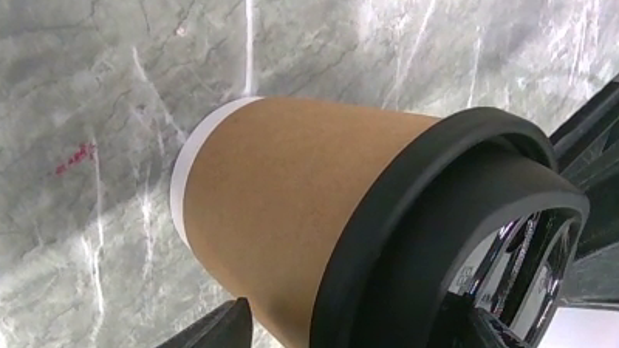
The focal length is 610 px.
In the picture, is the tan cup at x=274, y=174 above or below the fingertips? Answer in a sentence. The tan cup at x=274, y=174 appears above the fingertips in the picture.
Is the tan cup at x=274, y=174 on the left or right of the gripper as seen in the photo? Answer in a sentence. To center on the tan cup at x=274, y=174, the arm must translate left.
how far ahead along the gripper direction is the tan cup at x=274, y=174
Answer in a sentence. Only counting the approach direction, the tan cup at x=274, y=174 is forward of the fingertip plane by 2.8 cm.
